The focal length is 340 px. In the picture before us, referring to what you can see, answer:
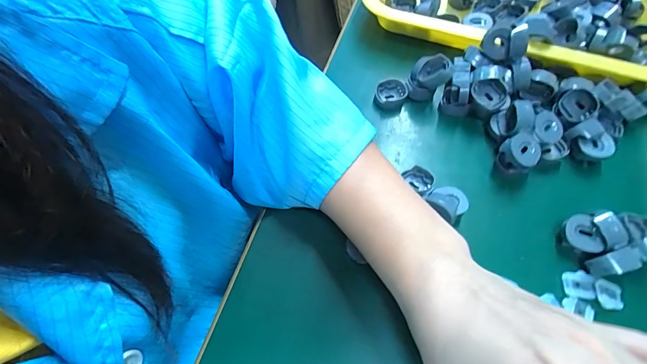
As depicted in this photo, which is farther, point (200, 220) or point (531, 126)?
point (531, 126)

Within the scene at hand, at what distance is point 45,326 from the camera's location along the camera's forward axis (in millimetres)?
149

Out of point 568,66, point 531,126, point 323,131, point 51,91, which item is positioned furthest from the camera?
point 568,66

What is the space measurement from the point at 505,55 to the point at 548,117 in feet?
0.212

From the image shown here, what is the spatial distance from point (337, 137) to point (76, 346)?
174 millimetres

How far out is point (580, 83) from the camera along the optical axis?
290 millimetres

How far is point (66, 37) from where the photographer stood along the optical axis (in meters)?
0.144

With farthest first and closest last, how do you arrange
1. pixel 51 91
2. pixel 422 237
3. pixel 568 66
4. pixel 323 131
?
pixel 568 66, pixel 323 131, pixel 422 237, pixel 51 91

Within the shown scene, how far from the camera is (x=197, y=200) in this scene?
0.714 ft

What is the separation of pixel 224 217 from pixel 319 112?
0.318 feet

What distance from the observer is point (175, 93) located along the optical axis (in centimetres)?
19.6

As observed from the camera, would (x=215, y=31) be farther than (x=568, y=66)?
No

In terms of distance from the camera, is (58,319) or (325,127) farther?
(325,127)

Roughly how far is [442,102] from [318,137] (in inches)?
6.22

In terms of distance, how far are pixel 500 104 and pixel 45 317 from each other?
1.093 ft

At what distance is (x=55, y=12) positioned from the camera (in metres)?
0.143

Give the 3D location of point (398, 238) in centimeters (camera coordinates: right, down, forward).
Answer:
(4.1, 3.2, 18.6)

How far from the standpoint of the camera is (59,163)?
0.465ft

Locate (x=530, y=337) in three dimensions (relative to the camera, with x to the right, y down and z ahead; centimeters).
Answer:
(8.3, 6.2, 13.5)

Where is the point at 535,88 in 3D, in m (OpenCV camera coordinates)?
(0.191, -0.084, 0.302)

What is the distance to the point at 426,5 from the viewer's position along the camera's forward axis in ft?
1.112

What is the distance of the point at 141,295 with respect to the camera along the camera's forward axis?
0.184 meters

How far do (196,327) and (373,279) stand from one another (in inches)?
5.49
